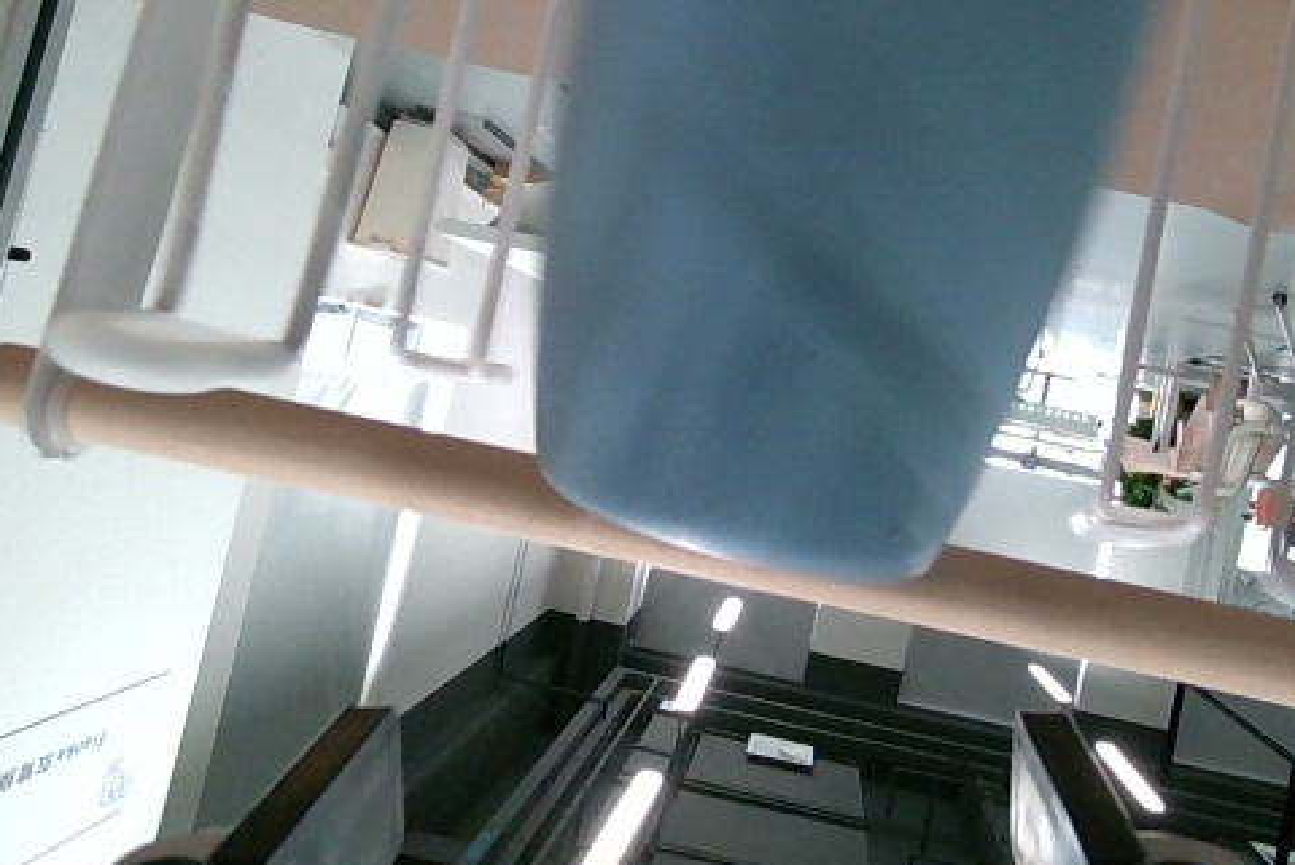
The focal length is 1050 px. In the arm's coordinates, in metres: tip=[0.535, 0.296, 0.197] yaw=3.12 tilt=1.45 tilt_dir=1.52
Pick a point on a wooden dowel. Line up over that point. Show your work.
Wooden dowel: at (262, 443)
Where the gripper would land: above the image
Offset right in the image ≈ -0.079 m
Offset up in the image ≈ 0.001 m
Image right, in the arm's axes = (cos(yaw), sin(yaw)) = (cos(3.12), sin(3.12)) = (-1.000, 0.022)
Image up, in the arm's axes = (-sin(yaw), cos(yaw)) = (-0.022, -1.000)
Move = offset right · image right + offset up · image up = -0.079 · (-1.000, 0.022) + 0.001 · (-0.022, -1.000) = (0.079, -0.003) m
Target = tip + move = (0.535, 0.296) + (0.079, -0.003) = (0.614, 0.293) m
Length of the move = √(0.079² + (-0.003)²) = 0.079 m
Lined up before moving (within 0.02 m)? 0.079 ≥ 0.02, so no
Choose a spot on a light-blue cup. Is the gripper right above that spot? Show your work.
Light-blue cup: at (854, 136)
Where the gripper would land: above the image
Offset right in the image ≈ 0.002 m
Offset up in the image ≈ 0.058 m (measured in the arm's xy plane; from this camera angle, the point appears below the landing spot)
Image right, in the arm's axes = (cos(yaw), sin(yaw)) = (cos(3.12), sin(3.12)) = (-1.000, 0.022)
Image up, in the arm's axes = (-sin(yaw), cos(yaw)) = (-0.022, -1.000)
Move = offset right · image right + offset up · image up = 0.002 · (-1.000, 0.022) + 0.058 · (-0.022, -1.000) = (-0.003, -0.058) m
Target = tip + move = (0.535, 0.296) + (-0.003, -0.058) = (0.532, 0.238) m
Length of the move = √((-0.003)² + (-0.058)²) = 0.058 m
Lined up (within 0.02 m)? 0.058 ≥ 0.02, so no
